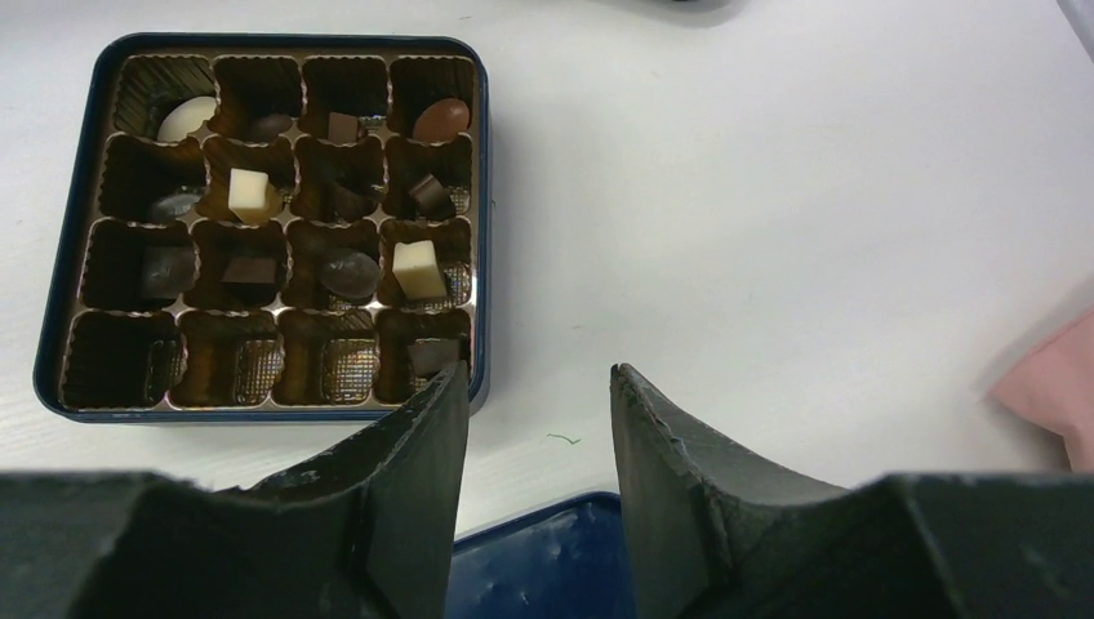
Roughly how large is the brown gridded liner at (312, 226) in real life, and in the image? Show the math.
Real span: about 17.6 cm
Edge pixels: (84, 229), (477, 225)
Span in pixels = sqrt((477 - 84)^2 + (229 - 225)^2) = 393 px
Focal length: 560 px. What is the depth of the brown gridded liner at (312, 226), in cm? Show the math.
Depth = focal length * real span / span in pixels = 560 * 17.6 / 393 = 25.1 cm
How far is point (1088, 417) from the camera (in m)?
0.254
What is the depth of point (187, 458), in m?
0.276
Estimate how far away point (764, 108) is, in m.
0.334
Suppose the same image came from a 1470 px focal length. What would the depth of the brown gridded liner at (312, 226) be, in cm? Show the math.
Depth = focal length * real span / span in pixels = 1470 * 17.6 / 393 = 65.8 cm
